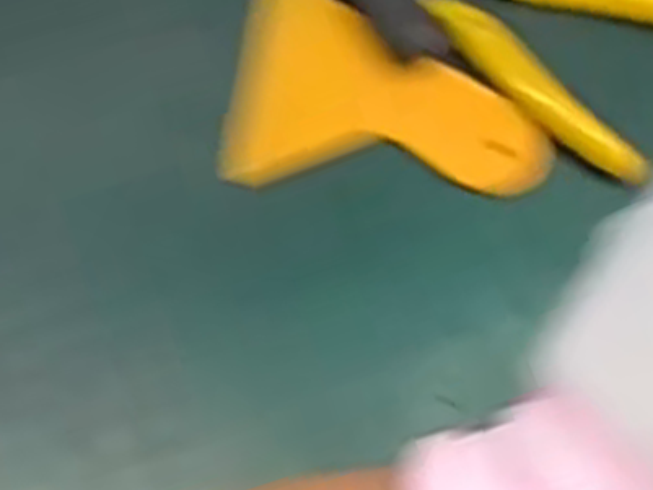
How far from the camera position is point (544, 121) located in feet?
1.438

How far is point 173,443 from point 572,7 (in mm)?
214

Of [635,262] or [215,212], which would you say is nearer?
[635,262]

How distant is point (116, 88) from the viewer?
44.3cm

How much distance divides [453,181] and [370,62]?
52 millimetres

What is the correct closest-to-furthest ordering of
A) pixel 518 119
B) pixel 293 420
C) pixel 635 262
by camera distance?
pixel 635 262 < pixel 293 420 < pixel 518 119

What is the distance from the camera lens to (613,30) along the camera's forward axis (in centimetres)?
46.8

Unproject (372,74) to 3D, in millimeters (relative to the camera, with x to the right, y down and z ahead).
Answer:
(16, -60, 442)

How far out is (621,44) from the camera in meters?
0.470

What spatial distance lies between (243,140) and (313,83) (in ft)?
0.107

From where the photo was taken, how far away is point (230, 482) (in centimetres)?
38.6

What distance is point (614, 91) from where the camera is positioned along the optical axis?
472 millimetres

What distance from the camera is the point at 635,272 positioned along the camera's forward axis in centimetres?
21.0

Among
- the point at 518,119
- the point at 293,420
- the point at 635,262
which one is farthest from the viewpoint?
the point at 518,119

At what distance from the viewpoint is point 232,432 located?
1.297 feet

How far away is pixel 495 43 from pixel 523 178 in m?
0.050

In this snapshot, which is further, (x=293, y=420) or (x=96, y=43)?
(x=96, y=43)

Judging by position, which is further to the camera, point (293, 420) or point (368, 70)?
point (368, 70)

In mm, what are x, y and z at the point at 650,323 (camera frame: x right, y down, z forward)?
(50, 12, 199)

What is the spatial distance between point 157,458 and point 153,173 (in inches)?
3.91

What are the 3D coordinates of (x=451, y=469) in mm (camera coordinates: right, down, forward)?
(20, 35, 200)

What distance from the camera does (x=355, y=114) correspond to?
437 millimetres

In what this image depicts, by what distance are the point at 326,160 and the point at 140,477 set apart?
0.125 m
